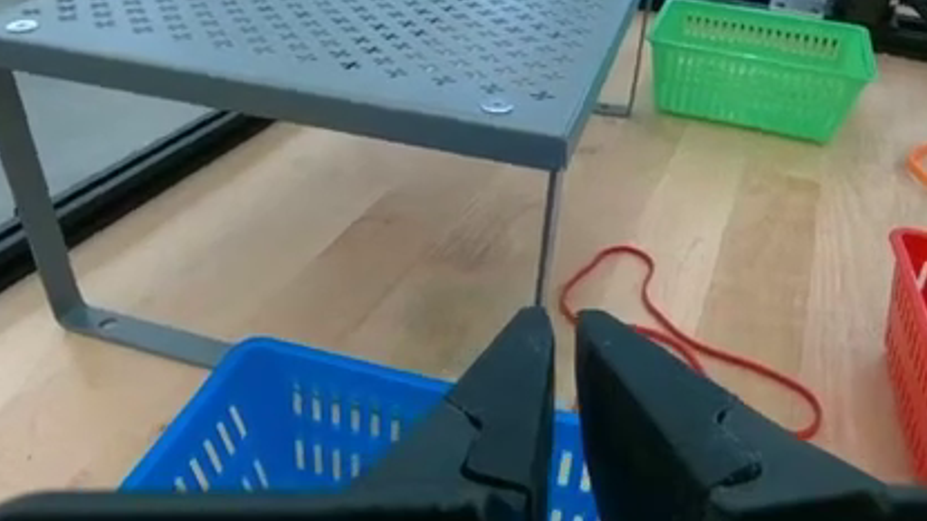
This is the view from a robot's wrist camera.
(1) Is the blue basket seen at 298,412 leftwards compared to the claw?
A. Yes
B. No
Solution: A
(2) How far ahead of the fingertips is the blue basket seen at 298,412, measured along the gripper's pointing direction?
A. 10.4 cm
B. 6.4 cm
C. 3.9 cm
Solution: A
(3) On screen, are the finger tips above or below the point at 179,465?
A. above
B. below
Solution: A
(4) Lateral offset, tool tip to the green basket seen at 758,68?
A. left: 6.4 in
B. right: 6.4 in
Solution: B
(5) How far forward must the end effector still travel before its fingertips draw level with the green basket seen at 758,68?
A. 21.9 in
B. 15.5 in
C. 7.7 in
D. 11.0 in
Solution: B
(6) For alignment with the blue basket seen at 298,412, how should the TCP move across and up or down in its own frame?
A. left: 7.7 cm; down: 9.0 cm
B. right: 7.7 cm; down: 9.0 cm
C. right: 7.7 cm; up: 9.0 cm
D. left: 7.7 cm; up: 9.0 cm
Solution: A
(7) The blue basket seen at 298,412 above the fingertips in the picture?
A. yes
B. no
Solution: B
